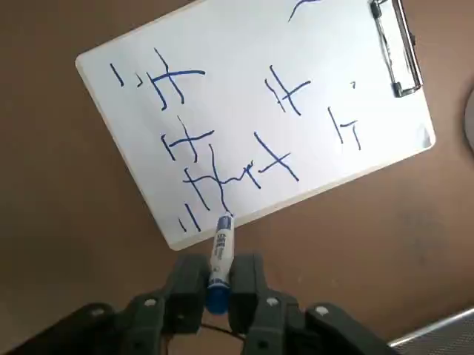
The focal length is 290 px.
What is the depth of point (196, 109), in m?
0.289
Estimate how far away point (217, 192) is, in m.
0.310
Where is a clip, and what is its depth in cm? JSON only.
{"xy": [394, 46], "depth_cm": 27.8}
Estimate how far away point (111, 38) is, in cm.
27.4
